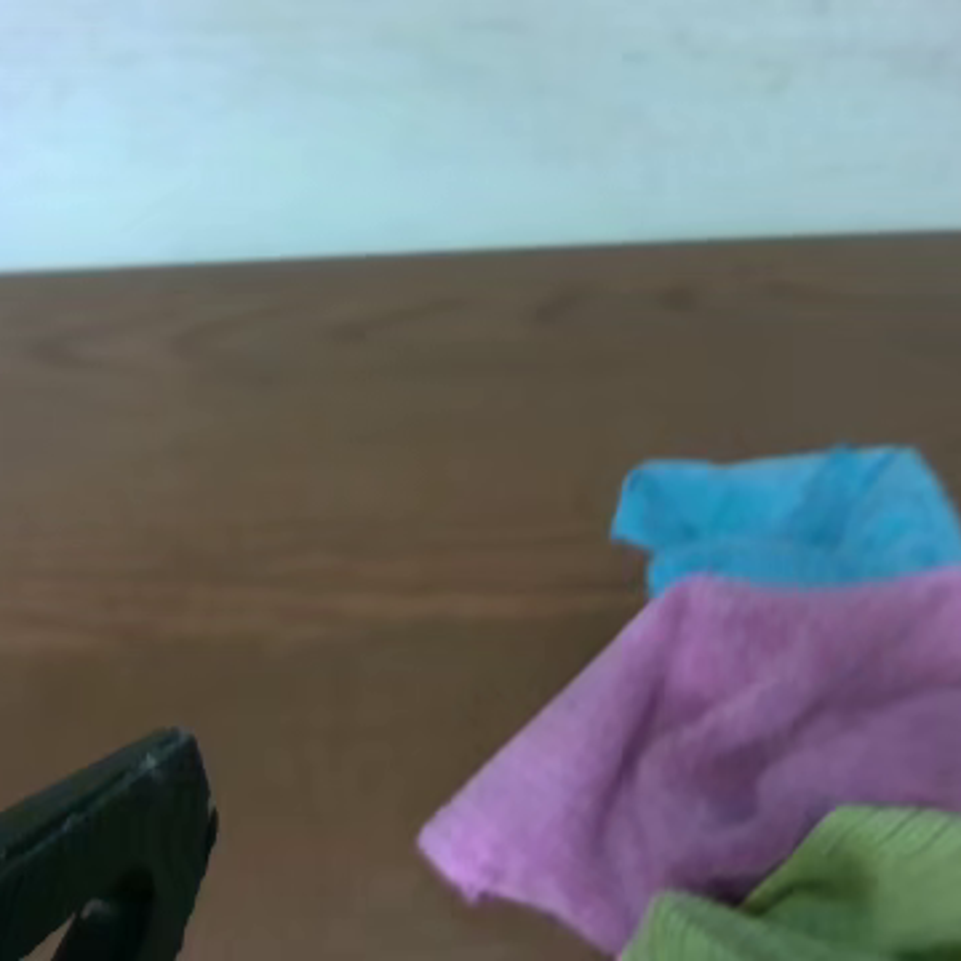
**Question:** What is the separation between the fingertips and the purple cloth at (772,706)?
**Answer:** Approx. 22.7 centimeters.

**Question:** what depth is the blue cloth at (826,519) at
**Answer:** Approx. 41.9 centimeters.

**Question:** How far would my fingertips travel in a straight line to get to the lime-green cloth at (908,882)?
**Answer:** Approx. 21.2 centimeters.

**Question:** In the photo, does the blue cloth at (826,519) appear to the left of the hand? Yes or no?
**Answer:** No.

